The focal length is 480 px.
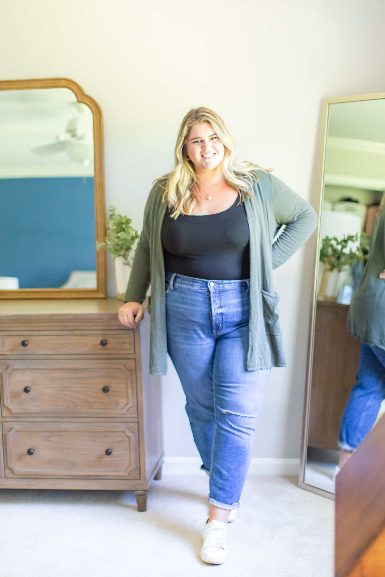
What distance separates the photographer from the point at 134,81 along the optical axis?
7.57 feet

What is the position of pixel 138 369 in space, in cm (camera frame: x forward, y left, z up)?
(202, 23, -34)

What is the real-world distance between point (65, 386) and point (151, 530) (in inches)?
26.7

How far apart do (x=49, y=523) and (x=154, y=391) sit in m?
0.69

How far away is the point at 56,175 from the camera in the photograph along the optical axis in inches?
93.4

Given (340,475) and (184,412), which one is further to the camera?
(184,412)

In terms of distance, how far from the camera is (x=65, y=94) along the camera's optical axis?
233cm

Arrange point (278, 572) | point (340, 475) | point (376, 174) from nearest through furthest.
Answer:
point (340, 475) → point (278, 572) → point (376, 174)

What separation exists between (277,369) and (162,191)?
1.09 meters

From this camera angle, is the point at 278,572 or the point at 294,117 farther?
the point at 294,117

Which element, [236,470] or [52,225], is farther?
[52,225]

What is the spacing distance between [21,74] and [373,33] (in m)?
1.70

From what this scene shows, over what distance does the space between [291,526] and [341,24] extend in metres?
2.21

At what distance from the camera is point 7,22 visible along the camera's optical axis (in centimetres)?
236

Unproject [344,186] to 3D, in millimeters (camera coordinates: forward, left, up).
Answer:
(2088, -670, 451)

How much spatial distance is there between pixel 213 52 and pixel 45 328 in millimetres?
1490

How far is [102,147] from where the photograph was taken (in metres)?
2.33

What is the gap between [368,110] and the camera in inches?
80.6

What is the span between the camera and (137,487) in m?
2.07

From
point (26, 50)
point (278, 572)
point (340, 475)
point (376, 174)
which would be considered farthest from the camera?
point (26, 50)

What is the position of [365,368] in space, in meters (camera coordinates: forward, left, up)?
(2.06, -0.75, -0.35)

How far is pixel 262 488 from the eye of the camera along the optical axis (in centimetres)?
227

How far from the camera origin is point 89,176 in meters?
2.36
